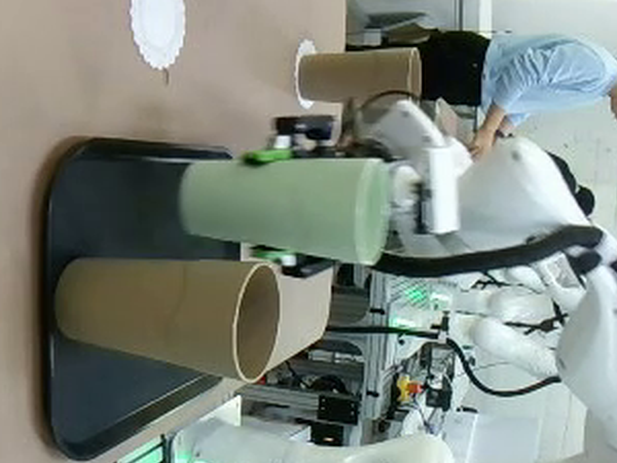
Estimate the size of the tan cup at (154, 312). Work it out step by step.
Actual size ≈ 17.3 cm
Edges: (54, 304), (279, 324)
Size in pixels = √((279 − 54)² + (324 − 304)²) = 226 px
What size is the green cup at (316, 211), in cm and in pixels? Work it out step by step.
Actual size ≈ 17.8 cm
Edges: (182, 211), (389, 211)
Size in pixels = 389 − 182 = 207 px
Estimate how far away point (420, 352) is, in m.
2.710
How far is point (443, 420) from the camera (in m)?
2.777
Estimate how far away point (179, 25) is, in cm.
67.1
